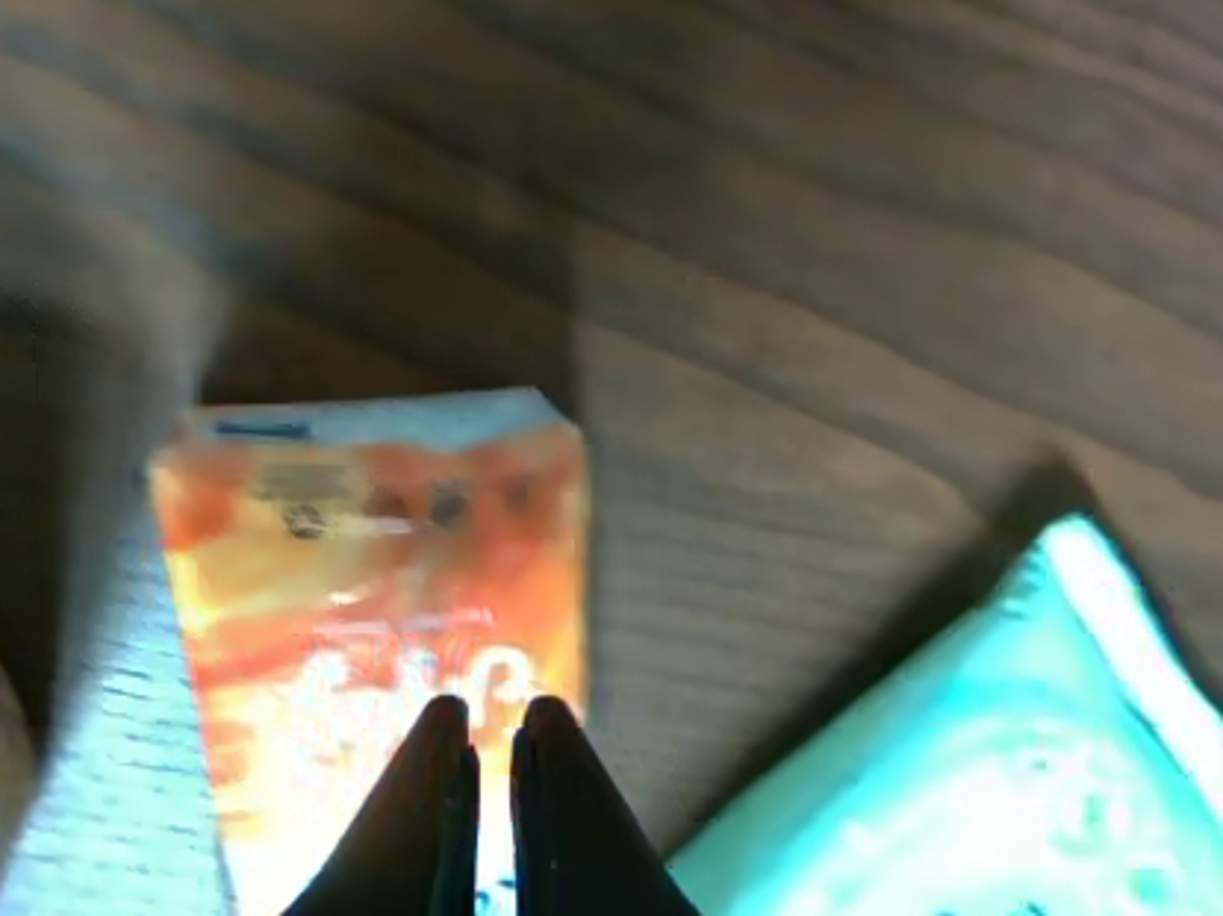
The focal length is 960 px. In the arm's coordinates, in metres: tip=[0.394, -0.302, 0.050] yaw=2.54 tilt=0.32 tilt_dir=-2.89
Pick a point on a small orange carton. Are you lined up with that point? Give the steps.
Small orange carton: pixel (378, 572)
Going straight down, the gripper lands at: (443, 653)
Gap right in the picture ≈ -0.008 m
Gap up in the picture ≈ 0.009 m
Picture right, in the arm's axes = (cos(yaw), sin(yaw)) = (cos(2.54), sin(2.54)) = (-0.824, 0.566)
Picture up, in the arm's axes = (-sin(yaw), cos(yaw)) = (-0.566, -0.824)
Move = gap right · picture right + gap up · picture up = -0.008 · (-0.824, 0.566) + 0.009 · (-0.566, -0.824) = (0.001, -0.012) m
Goal = tip + move = (0.394, -0.302) + (0.001, -0.012) = (0.395, -0.314) m
Length of the move = √(0.001² + (-0.012)²) = 0.012 m
Lined up (within 0.02 m)? 0.012 < 0.02, so yes
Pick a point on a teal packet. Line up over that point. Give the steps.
Teal packet: pixel (1012, 761)
Going straight down, the gripper lands at: (443, 653)
Gap right in the picture ≈ 0.093 m
Gap up in the picture ≈ -0.032 m
Picture right, in the arm's axes = (cos(yaw), sin(yaw)) = (cos(2.54), sin(2.54)) = (-0.824, 0.566)
Picture up, in the arm's axes = (-sin(yaw), cos(yaw)) = (-0.566, -0.824)
Move = gap right · picture right + gap up · picture up = 0.093 · (-0.824, 0.566) + (-0.032) · (-0.566, -0.824) = (-0.059, 0.079) m
Goal = tip + move = (0.394, -0.302) + (-0.059, 0.079) = (0.335, -0.223) m
Length of the move = √((-0.059)² + 0.079²) = 0.099 m
Lined up to begin with (within 0.02 m)? 0.099 ≥ 0.02, so no
